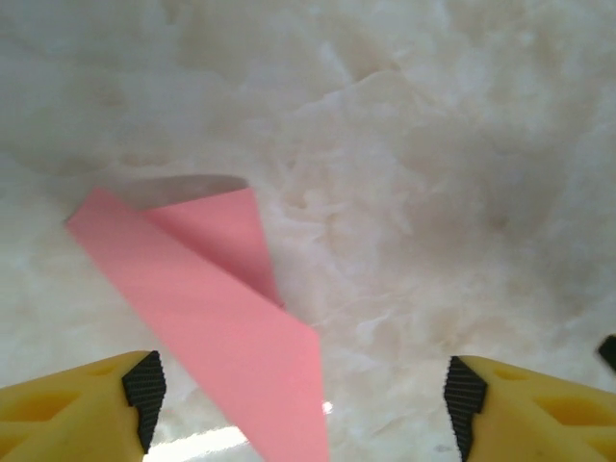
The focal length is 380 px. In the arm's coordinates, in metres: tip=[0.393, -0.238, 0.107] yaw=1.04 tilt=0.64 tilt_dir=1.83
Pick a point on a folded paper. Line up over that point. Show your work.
Folded paper: at (207, 318)
Where the gripper would land: (212, 305)
Error right in the picture ≈ -0.003 m
Error up in the picture ≈ -0.005 m
Picture right, in the arm's axes = (cos(yaw), sin(yaw)) = (cos(1.04), sin(1.04)) = (0.506, 0.862)
Picture up, in the arm's axes = (-sin(yaw), cos(yaw)) = (-0.862, 0.506)
Move = error right * picture right + error up * picture up = -0.003 * (0.506, 0.862) + (-0.005) * (-0.862, 0.506) = (0.003, -0.005) m
Target = tip + move = (0.393, -0.238) + (0.003, -0.005) = (0.396, -0.243) m
Distance to move = sqrt(0.003^2 + (-0.005)^2) = 0.006 m
Lined up to begin with (within 0.02 m)? 0.006 < 0.02, so yes
